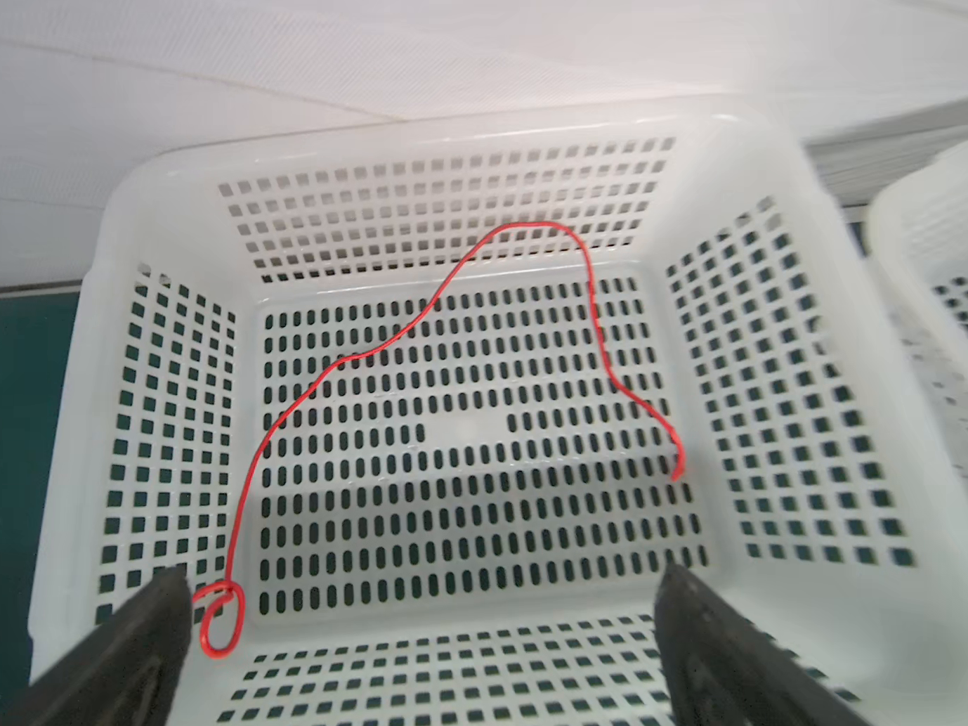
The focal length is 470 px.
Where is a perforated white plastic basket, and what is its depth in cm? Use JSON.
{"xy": [468, 521], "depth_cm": 27.0}
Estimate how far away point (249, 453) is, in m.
0.288
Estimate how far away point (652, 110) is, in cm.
24.2
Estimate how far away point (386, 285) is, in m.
0.321
